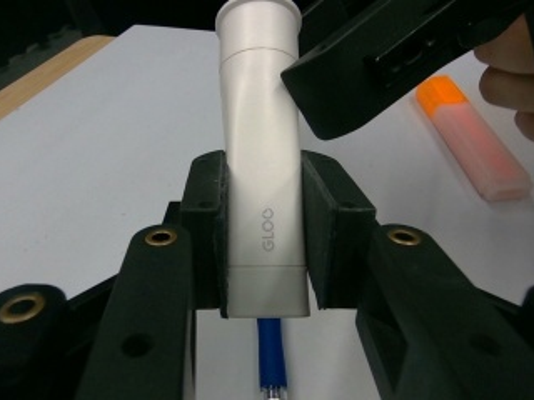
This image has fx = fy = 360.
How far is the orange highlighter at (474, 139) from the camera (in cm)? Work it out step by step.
Physical span ≈ 2.7 cm
Edges: (454, 155), (490, 128)
Span in the image = √((490 - 454)² + (155 - 128)²) = 45 px
Depth = focal length × physical span / span in the image = 360 × 2.7 / 45 = 21.6 cm
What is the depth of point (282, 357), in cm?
16.1
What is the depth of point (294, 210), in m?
0.092
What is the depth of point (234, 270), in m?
0.091
